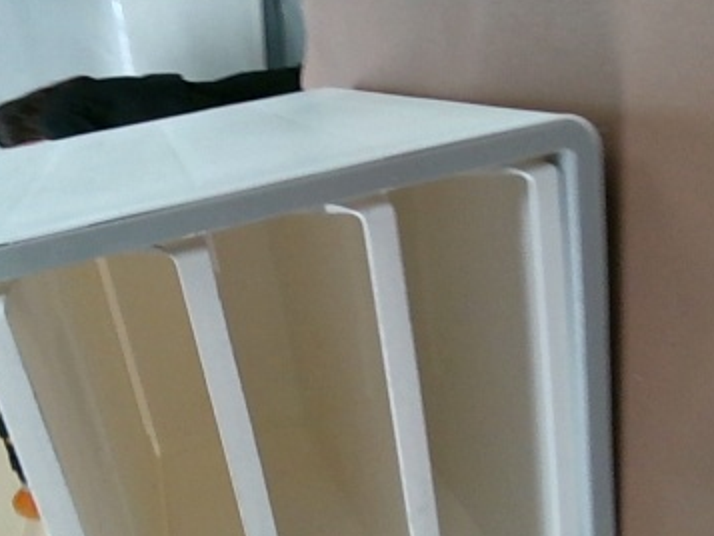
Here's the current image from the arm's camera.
Tell me the distance from the camera to the spot at pixel x=621, y=161. Give it in mm.
293 millimetres
How far is the spot at pixel x=549, y=327 from me, looking through this camera? Give it in mm.
318 millimetres
Which of the two, the spot at pixel x=69, y=391 or the spot at pixel x=713, y=405, is further from the camera?
The spot at pixel x=69, y=391
Please determine how far apart the spot at pixel x=69, y=391 and the spot at pixel x=683, y=171 are. Give it in mm.
247 millimetres
Find which of the spot at pixel x=493, y=511 and the spot at pixel x=389, y=223 lies farther from the camera.
The spot at pixel x=493, y=511
Depth of the spot at pixel x=683, y=171 from the viewer? Give it in mm.
261 millimetres
